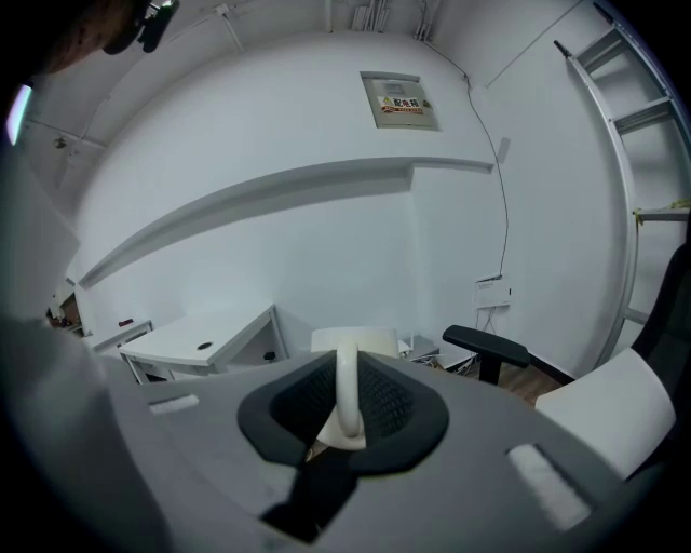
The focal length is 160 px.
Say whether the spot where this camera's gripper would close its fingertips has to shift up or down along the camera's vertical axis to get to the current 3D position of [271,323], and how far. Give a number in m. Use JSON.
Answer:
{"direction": "down", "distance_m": 0.252}

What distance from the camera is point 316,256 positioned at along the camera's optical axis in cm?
90.5

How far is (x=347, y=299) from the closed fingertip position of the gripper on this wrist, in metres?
0.848

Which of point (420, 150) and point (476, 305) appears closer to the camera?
point (420, 150)

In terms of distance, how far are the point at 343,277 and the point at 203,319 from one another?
2.967 ft

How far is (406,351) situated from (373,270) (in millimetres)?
488

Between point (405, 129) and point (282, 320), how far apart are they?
52.82 inches

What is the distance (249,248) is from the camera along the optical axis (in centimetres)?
87.4

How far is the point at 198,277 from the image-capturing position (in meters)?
0.875

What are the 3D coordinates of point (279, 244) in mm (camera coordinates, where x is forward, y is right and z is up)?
(882, -401, 163)

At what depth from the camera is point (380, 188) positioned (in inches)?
34.42

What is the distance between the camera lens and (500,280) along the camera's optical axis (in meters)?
0.851

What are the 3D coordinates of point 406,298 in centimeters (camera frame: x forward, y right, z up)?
(97.1, 35.5, -15.8)

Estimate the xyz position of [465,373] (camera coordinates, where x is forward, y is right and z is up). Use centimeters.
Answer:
(86.8, 79.7, -68.5)

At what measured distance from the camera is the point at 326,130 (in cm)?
69.5

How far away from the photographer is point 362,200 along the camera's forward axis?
878 mm

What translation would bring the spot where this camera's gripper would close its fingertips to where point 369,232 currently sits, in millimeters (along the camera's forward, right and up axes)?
(801, 124, 283)

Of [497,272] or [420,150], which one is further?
[497,272]

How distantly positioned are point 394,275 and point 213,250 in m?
1.158

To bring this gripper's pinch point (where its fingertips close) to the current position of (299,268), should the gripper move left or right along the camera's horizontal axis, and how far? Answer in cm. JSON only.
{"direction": "left", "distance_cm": 27.7}

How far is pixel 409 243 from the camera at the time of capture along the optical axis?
0.932 m

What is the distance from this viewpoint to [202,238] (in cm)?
85.0

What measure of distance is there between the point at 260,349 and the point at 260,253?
634 mm

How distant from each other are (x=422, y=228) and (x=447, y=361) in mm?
910
